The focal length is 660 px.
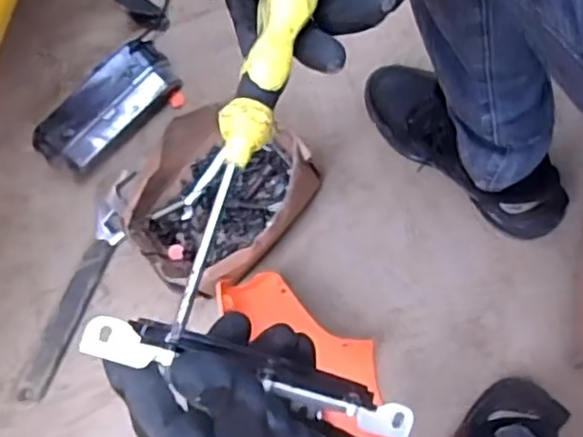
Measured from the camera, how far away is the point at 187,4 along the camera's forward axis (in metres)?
0.865

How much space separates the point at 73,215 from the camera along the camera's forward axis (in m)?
0.837

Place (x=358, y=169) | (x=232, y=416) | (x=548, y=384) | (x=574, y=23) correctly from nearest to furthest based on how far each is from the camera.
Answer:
(x=232, y=416) → (x=574, y=23) → (x=548, y=384) → (x=358, y=169)

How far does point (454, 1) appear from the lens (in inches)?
19.48

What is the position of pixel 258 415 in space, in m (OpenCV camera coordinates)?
(-0.013, 0.082, 0.279)

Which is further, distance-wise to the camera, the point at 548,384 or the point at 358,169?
the point at 358,169

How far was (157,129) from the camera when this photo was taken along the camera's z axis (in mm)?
846

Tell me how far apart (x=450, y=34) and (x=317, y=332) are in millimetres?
356

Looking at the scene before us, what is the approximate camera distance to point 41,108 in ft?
2.898

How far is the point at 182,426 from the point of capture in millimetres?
309

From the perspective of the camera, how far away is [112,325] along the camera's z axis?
292 millimetres

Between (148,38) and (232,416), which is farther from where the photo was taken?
(148,38)

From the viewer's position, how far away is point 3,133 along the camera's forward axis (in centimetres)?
88.3

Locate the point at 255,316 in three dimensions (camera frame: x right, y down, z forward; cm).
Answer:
(-3.8, 10.9, 74.3)

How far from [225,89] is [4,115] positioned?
0.949 ft

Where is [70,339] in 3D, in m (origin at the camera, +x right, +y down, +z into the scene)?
(-0.257, 0.141, 0.798)

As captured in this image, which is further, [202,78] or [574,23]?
[202,78]

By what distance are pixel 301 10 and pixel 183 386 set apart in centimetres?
19.0

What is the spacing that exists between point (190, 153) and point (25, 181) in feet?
0.744

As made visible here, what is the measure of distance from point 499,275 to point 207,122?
387 millimetres

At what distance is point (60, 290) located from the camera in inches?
32.15

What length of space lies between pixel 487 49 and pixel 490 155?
0.442 ft

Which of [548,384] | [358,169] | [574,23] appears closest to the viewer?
[574,23]
